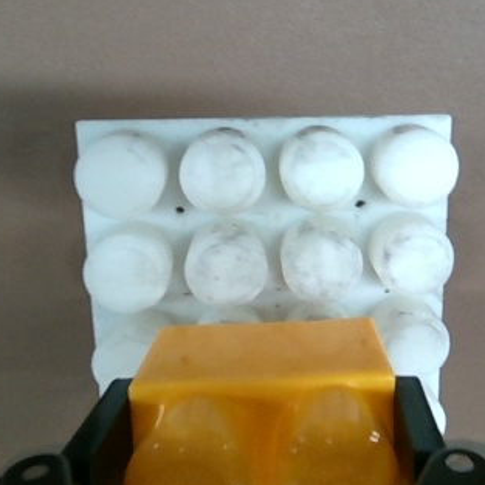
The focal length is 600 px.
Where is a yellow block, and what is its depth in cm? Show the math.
Pixel: (247, 409)
Edge pixels: (134, 433), (391, 423)
Size in pixels = √((391 - 134)² + (433 - 423)²) = 257 px
Actual size ≈ 6.0 cm
Distance from the camera = focal length × actual size / size in pixels = 600 × 6.0 / 257 = 14.0 cm
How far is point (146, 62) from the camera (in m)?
0.201
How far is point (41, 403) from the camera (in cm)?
22.2
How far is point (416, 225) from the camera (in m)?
0.204
